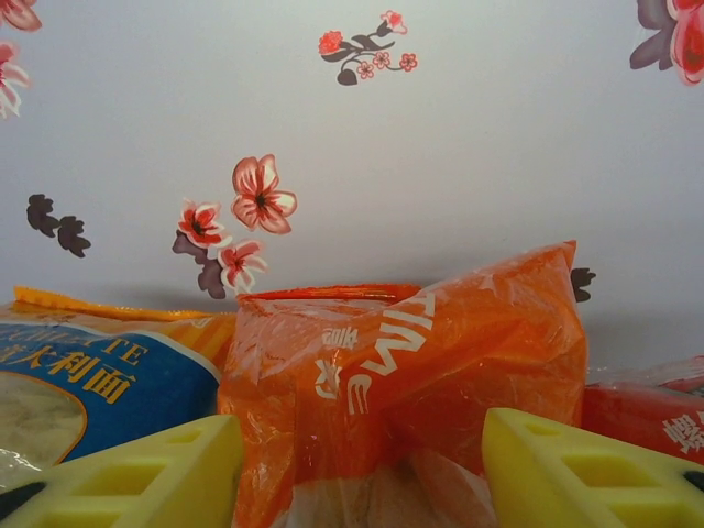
the orange bag seen at (x=407, y=364) lateral offset from jaws: 1.5 centimetres right
the orange bag seen at (x=407, y=364) ahead of fingertips along the tool axis: 3.9 centimetres
